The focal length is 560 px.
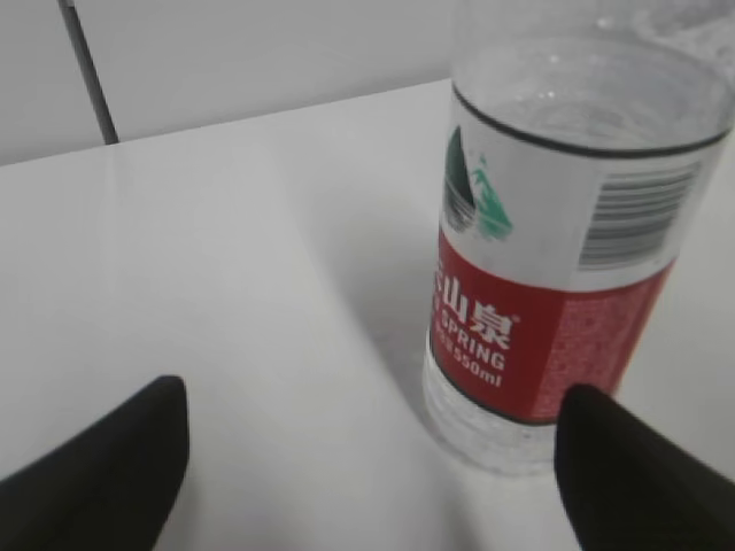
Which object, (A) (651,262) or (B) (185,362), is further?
(B) (185,362)

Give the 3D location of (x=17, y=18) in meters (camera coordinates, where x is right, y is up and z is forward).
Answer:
(-0.190, 0.129, 0.309)

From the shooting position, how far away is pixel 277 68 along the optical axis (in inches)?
15.05

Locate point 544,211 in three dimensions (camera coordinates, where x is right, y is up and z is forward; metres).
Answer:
(0.037, 0.009, 0.117)

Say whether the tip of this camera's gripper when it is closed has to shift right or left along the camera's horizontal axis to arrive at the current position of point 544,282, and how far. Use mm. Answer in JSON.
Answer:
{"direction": "right", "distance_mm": 38}

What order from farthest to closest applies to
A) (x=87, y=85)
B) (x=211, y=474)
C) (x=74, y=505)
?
(x=87, y=85) → (x=211, y=474) → (x=74, y=505)

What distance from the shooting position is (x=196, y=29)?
34.7 centimetres

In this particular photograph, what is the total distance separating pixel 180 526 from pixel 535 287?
0.428 feet

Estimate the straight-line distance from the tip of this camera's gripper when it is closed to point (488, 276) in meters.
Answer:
0.04

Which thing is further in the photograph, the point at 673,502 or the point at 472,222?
the point at 472,222

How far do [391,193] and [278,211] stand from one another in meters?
0.06

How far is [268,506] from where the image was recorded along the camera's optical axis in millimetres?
179

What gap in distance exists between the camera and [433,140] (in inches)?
14.30

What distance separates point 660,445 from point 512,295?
0.05 m

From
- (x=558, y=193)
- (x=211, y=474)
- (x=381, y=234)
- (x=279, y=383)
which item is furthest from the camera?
(x=381, y=234)

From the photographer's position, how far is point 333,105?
40.4 cm

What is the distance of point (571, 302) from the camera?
129 mm

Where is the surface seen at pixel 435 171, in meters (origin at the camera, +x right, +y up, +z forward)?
(0.040, 0.050, 0.334)

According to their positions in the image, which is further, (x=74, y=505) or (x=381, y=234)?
(x=381, y=234)

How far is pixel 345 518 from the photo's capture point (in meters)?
0.18

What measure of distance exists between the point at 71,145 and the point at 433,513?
316 mm

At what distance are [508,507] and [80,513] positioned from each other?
0.447 ft

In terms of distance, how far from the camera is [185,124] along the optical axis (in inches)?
14.96

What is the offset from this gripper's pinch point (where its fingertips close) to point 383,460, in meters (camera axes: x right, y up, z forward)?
(0.003, -0.037, 0.070)

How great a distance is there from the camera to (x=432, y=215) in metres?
0.30

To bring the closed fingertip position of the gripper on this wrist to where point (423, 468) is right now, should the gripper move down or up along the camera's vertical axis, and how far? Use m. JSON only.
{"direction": "down", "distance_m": 0.039}

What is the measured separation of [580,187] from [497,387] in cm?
6.6
